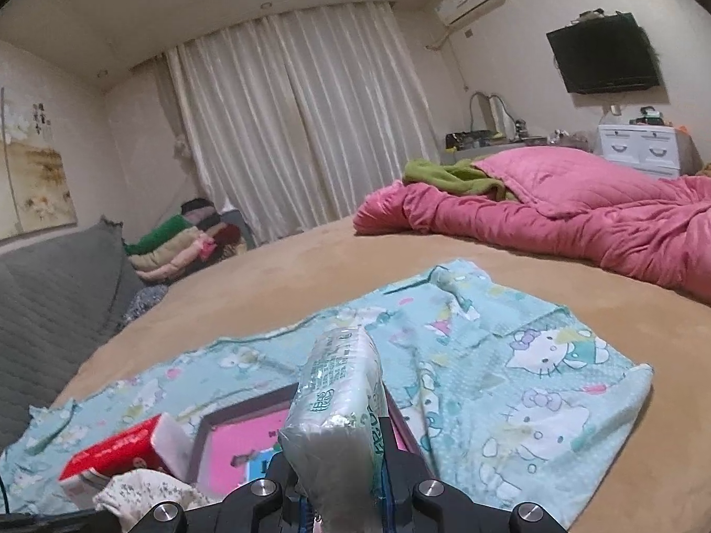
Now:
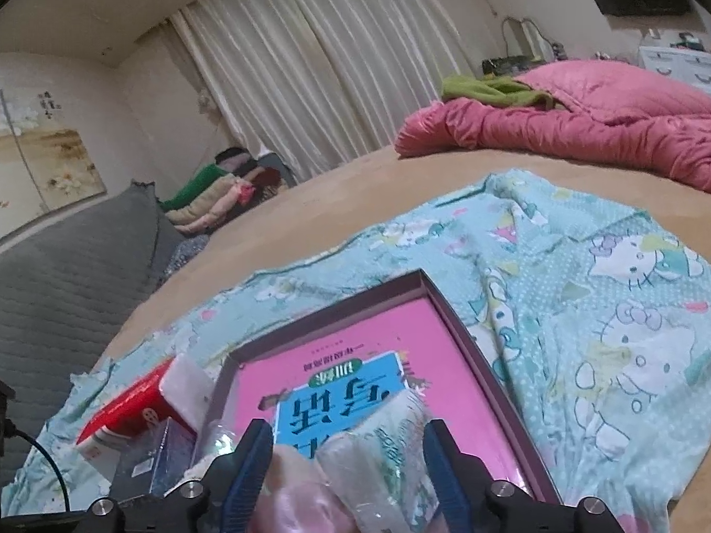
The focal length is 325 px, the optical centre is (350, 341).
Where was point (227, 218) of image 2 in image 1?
[186, 271]
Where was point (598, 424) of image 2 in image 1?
[498, 482]
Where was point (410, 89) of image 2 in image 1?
[375, 161]
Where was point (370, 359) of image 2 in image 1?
hidden
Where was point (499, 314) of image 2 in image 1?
[427, 401]
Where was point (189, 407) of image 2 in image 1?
[173, 460]
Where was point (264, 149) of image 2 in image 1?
[228, 205]
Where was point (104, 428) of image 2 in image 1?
[91, 470]
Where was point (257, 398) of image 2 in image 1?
[229, 457]
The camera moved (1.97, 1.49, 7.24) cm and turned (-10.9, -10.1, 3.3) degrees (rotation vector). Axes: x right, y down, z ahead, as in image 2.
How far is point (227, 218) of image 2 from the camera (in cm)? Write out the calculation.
Same point in image 1: (186, 271)
Lens distortion: too large to triangulate
Depth by eye: about 176.5 cm
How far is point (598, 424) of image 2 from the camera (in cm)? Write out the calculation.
Same point in image 1: (498, 482)
Lens distortion: too large to triangulate
Depth by eye: about 13.8 cm
